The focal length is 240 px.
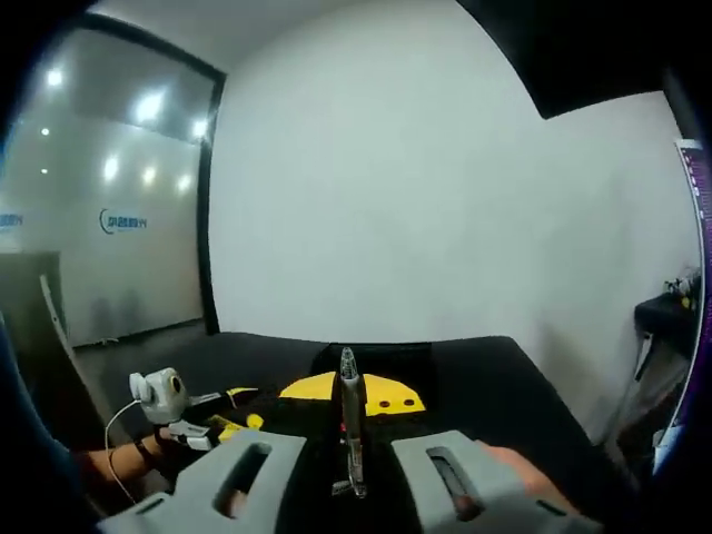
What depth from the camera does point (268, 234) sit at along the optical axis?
0.880 meters

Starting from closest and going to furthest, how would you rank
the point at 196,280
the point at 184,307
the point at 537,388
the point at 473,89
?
the point at 537,388 → the point at 473,89 → the point at 184,307 → the point at 196,280

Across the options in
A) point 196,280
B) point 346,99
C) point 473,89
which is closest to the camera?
point 473,89

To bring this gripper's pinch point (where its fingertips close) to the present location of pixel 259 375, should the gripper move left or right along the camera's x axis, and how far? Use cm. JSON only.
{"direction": "left", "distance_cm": 26.3}

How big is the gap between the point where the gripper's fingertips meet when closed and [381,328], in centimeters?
65.0

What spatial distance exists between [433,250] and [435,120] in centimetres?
44.3

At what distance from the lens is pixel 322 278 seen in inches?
32.04

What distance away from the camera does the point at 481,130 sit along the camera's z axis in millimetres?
593

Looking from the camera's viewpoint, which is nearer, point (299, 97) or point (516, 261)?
point (516, 261)

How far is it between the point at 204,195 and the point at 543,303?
1.516 metres

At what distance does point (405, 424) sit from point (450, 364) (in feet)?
1.773

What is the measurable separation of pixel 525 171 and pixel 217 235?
50.37 inches

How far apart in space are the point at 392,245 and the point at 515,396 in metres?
0.549

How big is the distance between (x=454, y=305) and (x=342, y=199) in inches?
19.68

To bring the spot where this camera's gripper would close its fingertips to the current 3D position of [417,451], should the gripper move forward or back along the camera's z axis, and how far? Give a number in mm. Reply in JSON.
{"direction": "back", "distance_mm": 79}

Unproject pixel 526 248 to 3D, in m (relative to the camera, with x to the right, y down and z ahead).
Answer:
(0.530, -0.056, 0.579)

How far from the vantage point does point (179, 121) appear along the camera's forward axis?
2.602 ft

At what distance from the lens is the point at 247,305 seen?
3.101ft

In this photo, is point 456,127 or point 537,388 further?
point 456,127

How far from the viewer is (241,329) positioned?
3.186ft

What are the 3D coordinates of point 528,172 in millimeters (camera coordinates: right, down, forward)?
(554, -297, 549)

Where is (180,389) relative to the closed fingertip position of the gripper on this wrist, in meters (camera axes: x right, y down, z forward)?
(-0.260, 0.122, 0.109)

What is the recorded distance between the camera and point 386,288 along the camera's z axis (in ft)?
2.433

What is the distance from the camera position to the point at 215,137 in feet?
3.248

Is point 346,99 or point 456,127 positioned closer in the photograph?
point 456,127

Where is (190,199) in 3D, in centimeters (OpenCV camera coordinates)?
(-81.3, -33.6, 94.3)

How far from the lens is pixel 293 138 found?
2.699 feet
